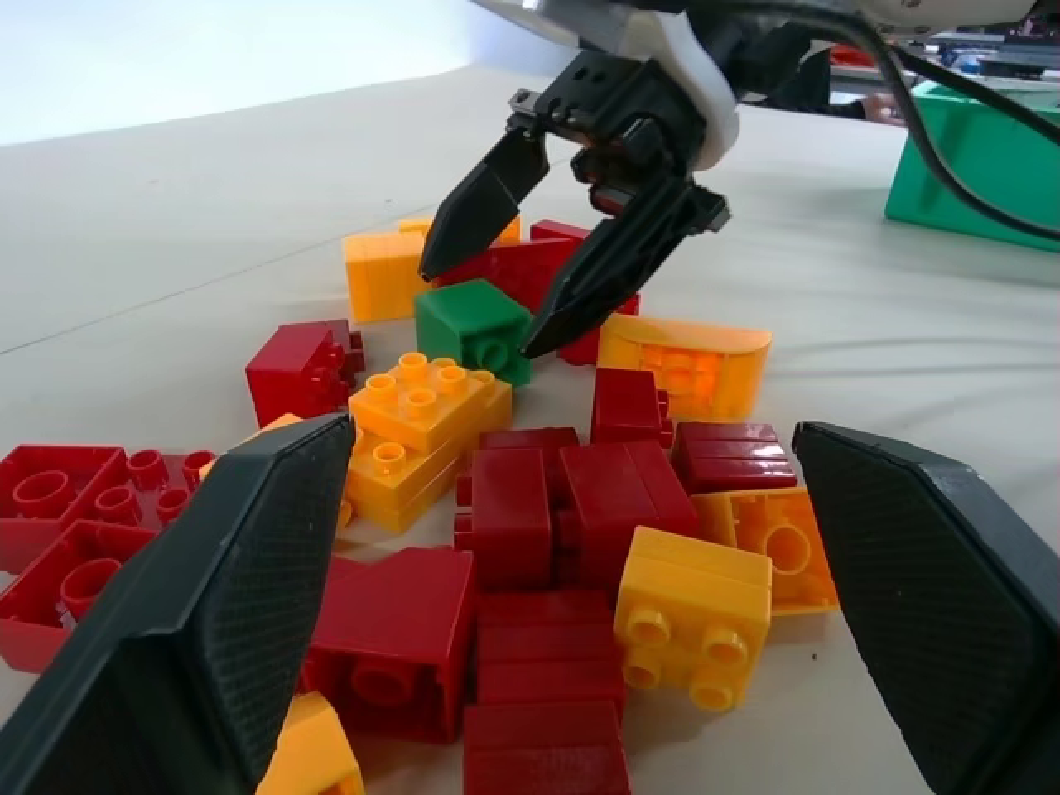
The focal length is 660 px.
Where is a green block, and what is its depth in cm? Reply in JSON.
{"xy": [469, 323], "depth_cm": 23.7}
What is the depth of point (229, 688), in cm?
6.1
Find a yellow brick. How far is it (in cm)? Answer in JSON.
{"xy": [693, 597], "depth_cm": 13.3}
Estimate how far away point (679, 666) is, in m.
0.140
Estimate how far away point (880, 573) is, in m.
0.080
